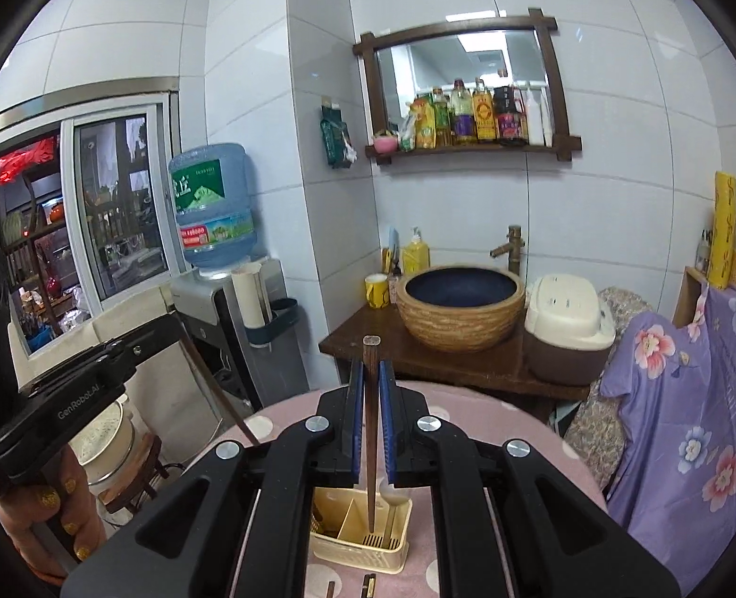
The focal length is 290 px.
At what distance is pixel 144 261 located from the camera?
84.9 cm

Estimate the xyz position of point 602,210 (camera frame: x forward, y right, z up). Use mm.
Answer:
(703, 788, 295)

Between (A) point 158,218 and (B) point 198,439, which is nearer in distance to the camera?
(A) point 158,218

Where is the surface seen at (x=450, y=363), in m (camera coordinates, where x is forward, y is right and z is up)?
(0.719, 0.213, -0.167)

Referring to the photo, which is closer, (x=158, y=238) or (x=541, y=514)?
(x=541, y=514)

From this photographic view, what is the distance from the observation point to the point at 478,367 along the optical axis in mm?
684

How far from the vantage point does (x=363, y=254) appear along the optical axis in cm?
109.1

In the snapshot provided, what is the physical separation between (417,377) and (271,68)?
103.3 centimetres

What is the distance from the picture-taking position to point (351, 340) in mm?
896

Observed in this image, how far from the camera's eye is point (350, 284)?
103.4 cm

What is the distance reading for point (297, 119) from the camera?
0.70 meters

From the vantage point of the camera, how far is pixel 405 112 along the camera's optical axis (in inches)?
36.14

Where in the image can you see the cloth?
(392, 588)

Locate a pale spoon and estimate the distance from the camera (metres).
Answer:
(394,499), 0.261 metres

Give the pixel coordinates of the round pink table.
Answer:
(535, 443)

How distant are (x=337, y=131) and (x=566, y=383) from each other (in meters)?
0.94

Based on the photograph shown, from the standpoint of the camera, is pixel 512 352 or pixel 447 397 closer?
pixel 447 397

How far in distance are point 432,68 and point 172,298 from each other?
1.26 metres

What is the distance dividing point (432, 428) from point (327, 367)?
999 millimetres

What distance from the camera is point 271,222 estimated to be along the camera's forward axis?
894mm
